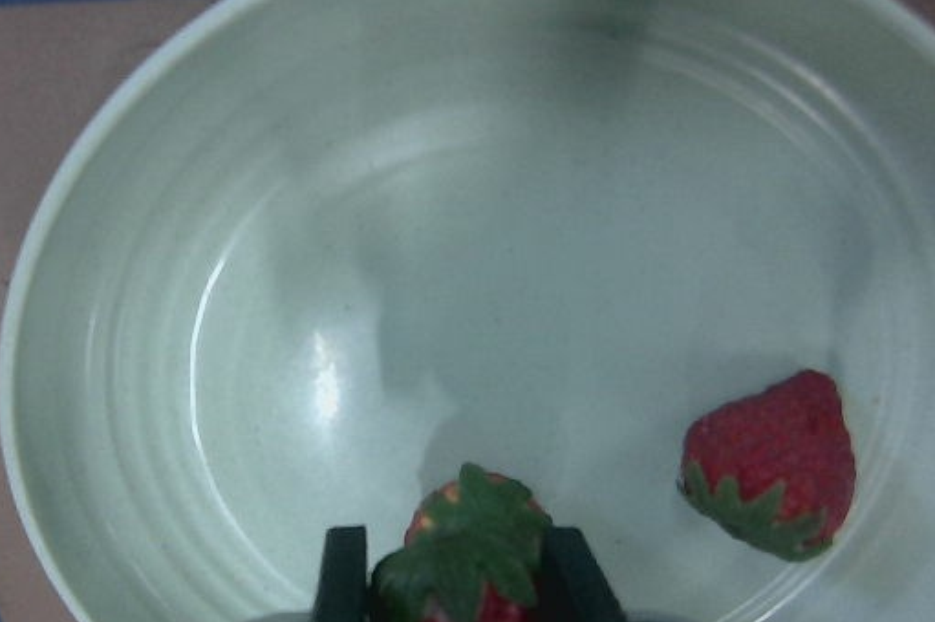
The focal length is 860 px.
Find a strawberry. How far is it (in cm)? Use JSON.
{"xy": [769, 463], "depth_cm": 15.4}
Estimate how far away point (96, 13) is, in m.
0.150
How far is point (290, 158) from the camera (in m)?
0.151
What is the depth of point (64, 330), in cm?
15.7
